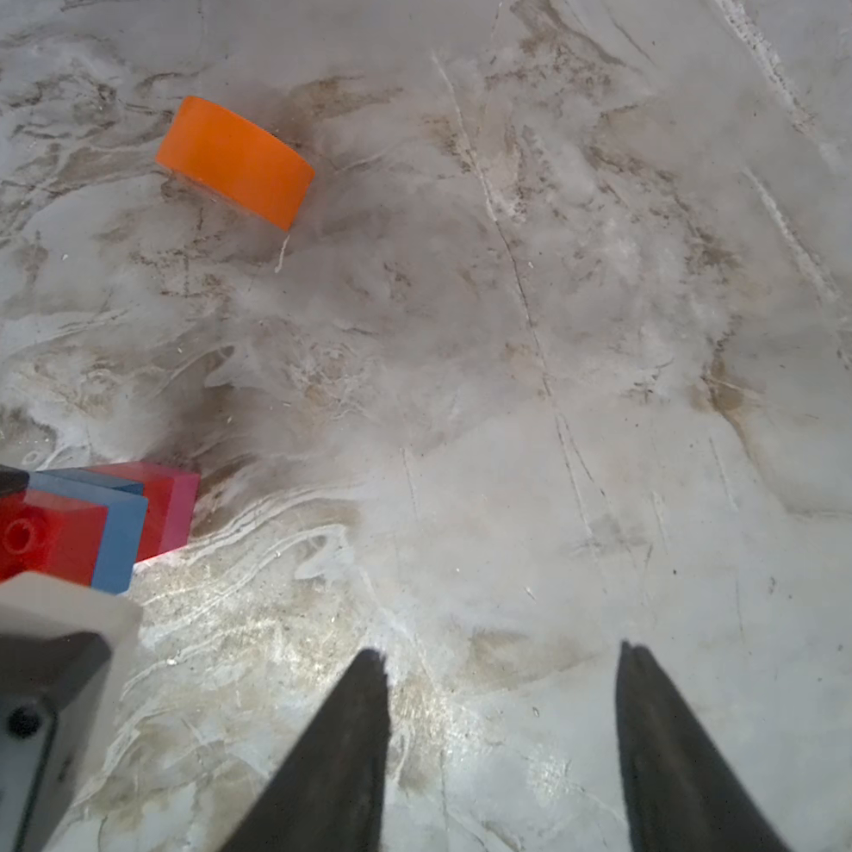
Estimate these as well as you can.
how much to move the arm left or right and up or down so it lines up with the orange rounded dome brick at (217, 148)
[metres]
Left by 0.126 m, up by 0.047 m.
Along the gripper's pointing direction, would the orange rounded dome brick at (217, 148) lie beyond a 0.5 m advance?
No.
